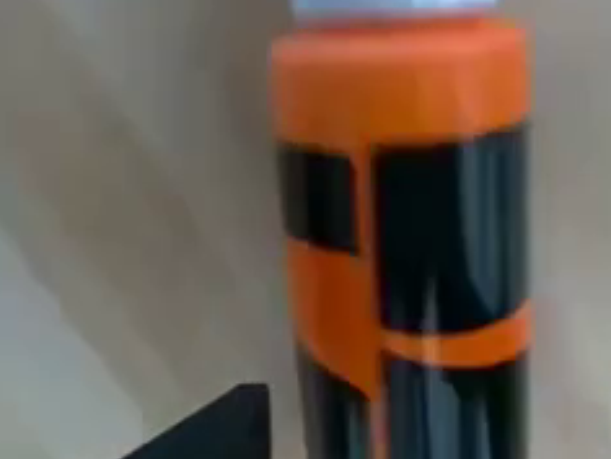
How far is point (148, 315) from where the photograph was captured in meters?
0.140

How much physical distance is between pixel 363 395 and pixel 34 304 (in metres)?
0.068

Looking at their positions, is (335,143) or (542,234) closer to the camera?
(335,143)

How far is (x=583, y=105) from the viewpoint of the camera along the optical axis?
0.130m

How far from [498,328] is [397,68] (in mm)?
31

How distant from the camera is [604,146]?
0.432 feet

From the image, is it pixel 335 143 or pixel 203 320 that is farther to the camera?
pixel 203 320

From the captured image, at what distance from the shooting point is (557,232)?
136 mm

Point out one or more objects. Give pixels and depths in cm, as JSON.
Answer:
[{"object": "orange bottle", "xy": [399, 255], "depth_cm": 8.9}]

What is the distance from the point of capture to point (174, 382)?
0.144 meters

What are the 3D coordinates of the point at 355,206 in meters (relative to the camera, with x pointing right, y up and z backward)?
(0.006, 0.002, -0.090)

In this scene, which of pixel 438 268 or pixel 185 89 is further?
pixel 185 89

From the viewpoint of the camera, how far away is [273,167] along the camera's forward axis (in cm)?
13.3

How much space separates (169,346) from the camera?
0.464 ft

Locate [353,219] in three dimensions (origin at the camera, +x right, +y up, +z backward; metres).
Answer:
(0.005, 0.001, -0.090)

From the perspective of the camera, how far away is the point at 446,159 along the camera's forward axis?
8.7cm

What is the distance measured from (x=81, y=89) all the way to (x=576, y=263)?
0.083 m

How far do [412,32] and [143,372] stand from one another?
0.261ft
